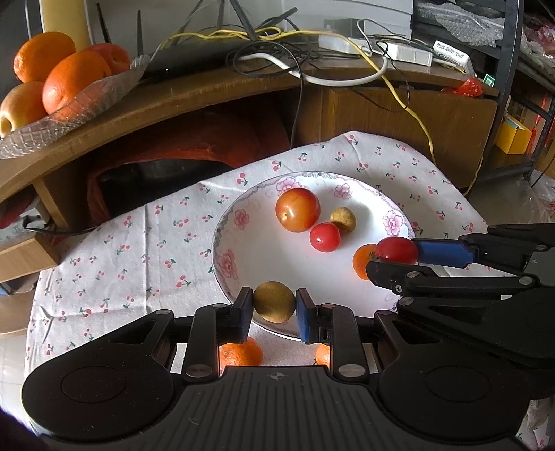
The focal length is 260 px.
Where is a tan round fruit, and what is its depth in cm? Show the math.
Location: (272, 298)
Endpoints: (274, 281), (274, 322)
Size in pixels = 322 - 281 = 41 px
Actual size: about 2.4 cm
Distance from the camera = focal length * actual size / size in pixels = 260 * 2.4 / 41 = 15.2 cm
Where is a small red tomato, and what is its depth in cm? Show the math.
Location: (324, 235)
Endpoints: (309, 237), (340, 237)
Size in pixels = 340 - 309 = 31 px
Actual size: about 2.8 cm
Distance from the camera = focal length * actual size / size in pixels = 260 * 2.8 / 31 = 23.5 cm
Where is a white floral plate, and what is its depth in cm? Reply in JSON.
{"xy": [253, 251], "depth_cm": 24.4}
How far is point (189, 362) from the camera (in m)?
0.065
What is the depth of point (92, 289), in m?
0.231
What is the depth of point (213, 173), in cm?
37.8
